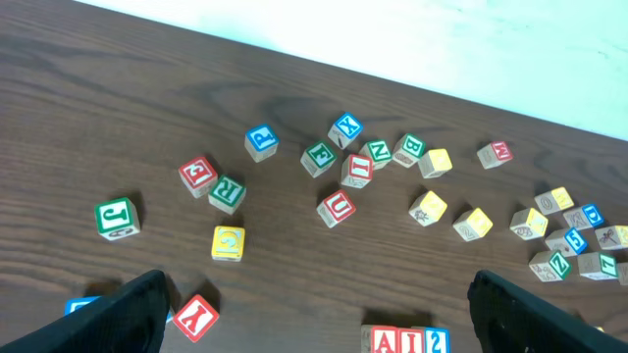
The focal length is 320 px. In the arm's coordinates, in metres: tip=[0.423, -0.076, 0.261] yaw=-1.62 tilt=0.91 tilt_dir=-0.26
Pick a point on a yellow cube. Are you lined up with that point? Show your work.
Yellow cube: at (228, 246)
Spot straight below the gripper: (244, 310)
Offset right in the image ≈ -0.024 m
Offset up in the image ≈ 0.058 m
Image right, in the arm's axes = (cos(yaw), sin(yaw)) = (cos(-1.62), sin(-1.62)) = (-0.049, -0.999)
Image up, in the arm's axes = (-sin(yaw), cos(yaw)) = (0.999, -0.049)
Move = offset right · image right + offset up · image up = -0.024 · (-0.049, -0.999) + 0.058 · (0.999, -0.049) = (0.059, 0.021) m
Target = tip + move = (0.423, -0.076) + (0.059, 0.021) = (0.482, -0.055) m
Length of the move = √(0.059² + 0.021²) = 0.063 m
Lined up (within 0.02 m)? 0.063 ≥ 0.02, so no
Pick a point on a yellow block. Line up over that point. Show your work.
Yellow block: at (433, 204)
Spot straight below the gripper: (244, 310)
Offset right in the image ≈ 0.218 m
Offset up in the image ≈ 0.127 m
Image right, in the arm's axes = (cos(yaw), sin(yaw)) = (cos(-1.62), sin(-1.62)) = (-0.049, -0.999)
Image up, in the arm's axes = (-sin(yaw), cos(yaw)) = (0.999, -0.049)
Move = offset right · image right + offset up · image up = 0.218 · (-0.049, -0.999) + 0.127 · (0.999, -0.049) = (0.116, -0.224) m
Target = tip + move = (0.423, -0.076) + (0.116, -0.224) = (0.539, -0.300) m
Length of the move = √(0.116² + (-0.224)²) = 0.252 m
Lined up before moving (within 0.02 m)? 0.252 ≥ 0.02, so no
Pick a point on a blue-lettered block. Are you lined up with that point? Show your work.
Blue-lettered block: at (345, 130)
Spot straight below the gripper: (244, 310)
Offset right in the image ≈ 0.104 m
Offset up in the image ≈ 0.214 m
Image right, in the arm's axes = (cos(yaw), sin(yaw)) = (cos(-1.62), sin(-1.62)) = (-0.049, -0.999)
Image up, in the arm's axes = (-sin(yaw), cos(yaw)) = (0.999, -0.049)
Move = offset right · image right + offset up · image up = 0.104 · (-0.049, -0.999) + 0.214 · (0.999, -0.049) = (0.209, -0.114) m
Target = tip + move = (0.423, -0.076) + (0.209, -0.114) = (0.632, -0.190) m
Length of the move = √(0.209² + (-0.114)²) = 0.238 m
Lined up (within 0.02 m)? 0.238 ≥ 0.02, so no
